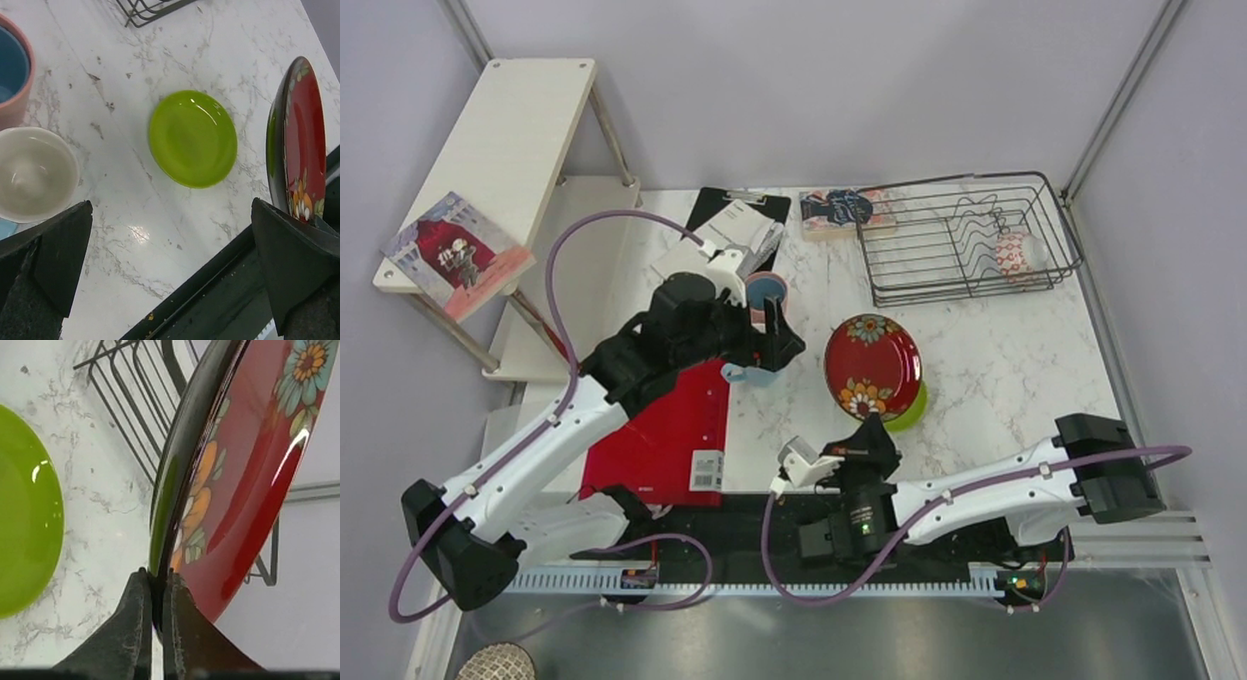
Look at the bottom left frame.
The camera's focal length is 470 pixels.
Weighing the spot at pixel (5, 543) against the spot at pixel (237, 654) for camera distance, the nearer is the spot at pixel (237, 654).
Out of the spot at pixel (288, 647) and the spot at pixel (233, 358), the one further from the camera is the spot at pixel (288, 647).
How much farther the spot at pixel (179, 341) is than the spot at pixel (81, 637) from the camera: 30.9 centimetres.
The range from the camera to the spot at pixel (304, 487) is 90.5 centimetres.
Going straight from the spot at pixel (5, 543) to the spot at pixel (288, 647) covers 50.8 centimetres.
